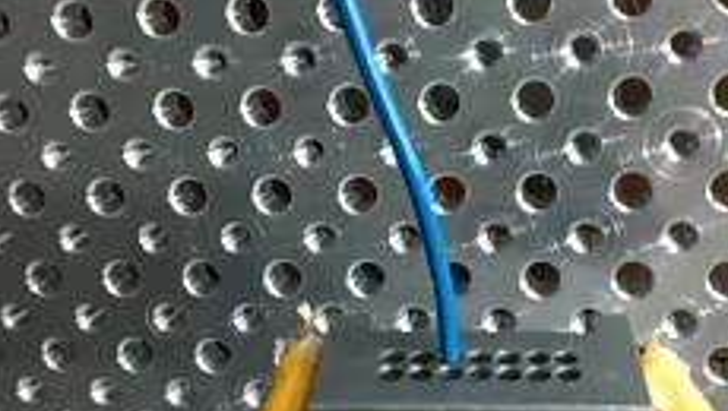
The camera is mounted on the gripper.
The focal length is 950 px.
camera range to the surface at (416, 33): 20.0 cm
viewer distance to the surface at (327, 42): 20.5 cm
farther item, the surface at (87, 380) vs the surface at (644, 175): The surface at (87, 380)
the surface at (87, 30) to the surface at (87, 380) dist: 8.6 cm
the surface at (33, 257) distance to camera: 23.9 cm
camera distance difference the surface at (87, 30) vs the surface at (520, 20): 3.0 cm
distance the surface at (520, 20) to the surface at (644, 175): 4.1 cm
